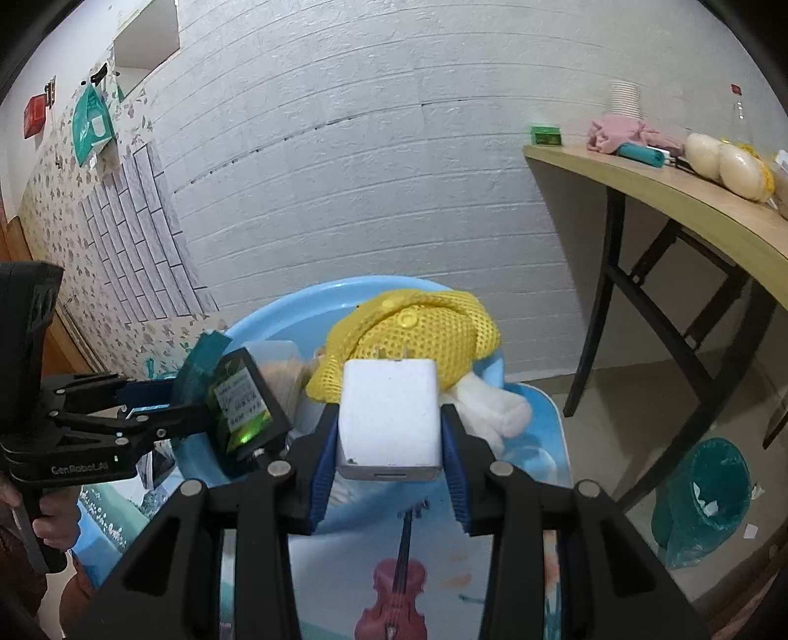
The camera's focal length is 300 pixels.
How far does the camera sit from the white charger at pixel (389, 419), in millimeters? The camera is 107mm from the white charger at pixel (389, 419).
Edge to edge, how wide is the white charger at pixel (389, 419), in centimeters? I'd say 3.8cm.
